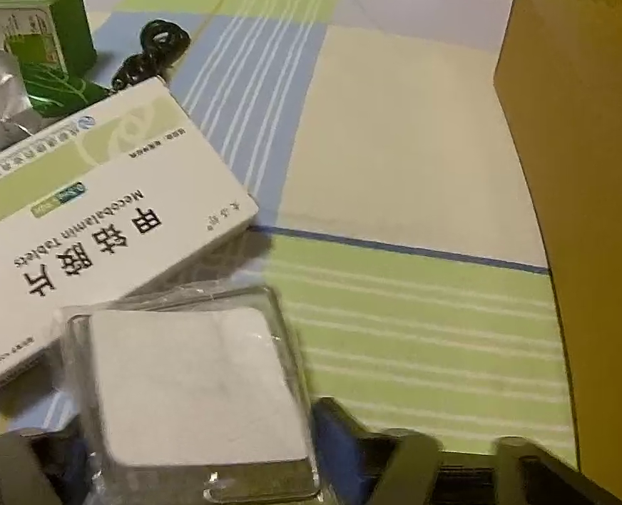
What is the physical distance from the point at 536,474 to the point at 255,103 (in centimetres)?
22.9

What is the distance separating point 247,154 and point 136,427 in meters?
0.15

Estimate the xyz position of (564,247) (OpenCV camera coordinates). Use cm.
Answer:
(10.4, -0.3, 20.1)

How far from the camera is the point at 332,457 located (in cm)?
11.6

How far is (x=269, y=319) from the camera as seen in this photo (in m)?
0.15

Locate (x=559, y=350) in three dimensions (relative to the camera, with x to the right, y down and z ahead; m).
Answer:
(0.100, 0.037, 0.194)

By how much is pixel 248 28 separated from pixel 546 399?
0.877 ft

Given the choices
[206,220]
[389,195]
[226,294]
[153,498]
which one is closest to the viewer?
[153,498]

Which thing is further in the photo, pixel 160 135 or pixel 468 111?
pixel 468 111

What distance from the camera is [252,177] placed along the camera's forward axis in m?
0.23

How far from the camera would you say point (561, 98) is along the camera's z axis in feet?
0.67

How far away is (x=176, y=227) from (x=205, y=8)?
0.712 ft

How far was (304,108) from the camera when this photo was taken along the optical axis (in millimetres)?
268

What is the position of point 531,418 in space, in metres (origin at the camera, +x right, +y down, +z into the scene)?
(0.082, 0.057, 0.176)

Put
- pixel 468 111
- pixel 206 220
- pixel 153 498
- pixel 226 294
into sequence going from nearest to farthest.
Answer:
1. pixel 153 498
2. pixel 226 294
3. pixel 206 220
4. pixel 468 111

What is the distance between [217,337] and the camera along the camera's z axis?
142mm

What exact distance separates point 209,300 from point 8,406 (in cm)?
8.4

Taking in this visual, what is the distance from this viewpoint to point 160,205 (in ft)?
0.61

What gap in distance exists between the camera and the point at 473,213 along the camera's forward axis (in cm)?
23.3

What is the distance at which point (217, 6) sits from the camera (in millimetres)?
334

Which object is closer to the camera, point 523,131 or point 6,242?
point 6,242

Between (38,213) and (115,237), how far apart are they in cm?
2.9

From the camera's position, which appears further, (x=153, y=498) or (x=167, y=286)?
(x=167, y=286)
